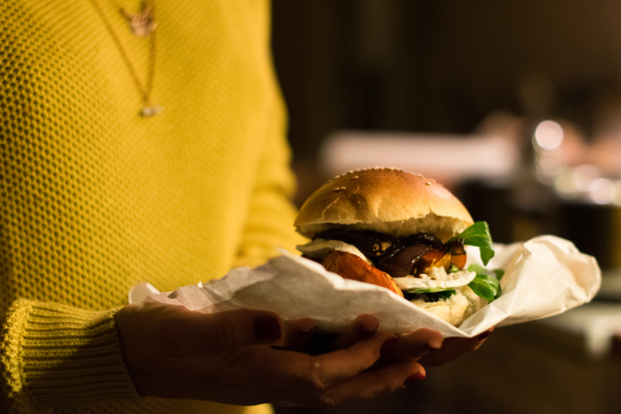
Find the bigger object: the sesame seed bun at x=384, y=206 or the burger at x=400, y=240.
the burger
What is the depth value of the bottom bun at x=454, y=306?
13.7 inches
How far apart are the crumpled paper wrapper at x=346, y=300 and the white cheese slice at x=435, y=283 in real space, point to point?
2.9 inches
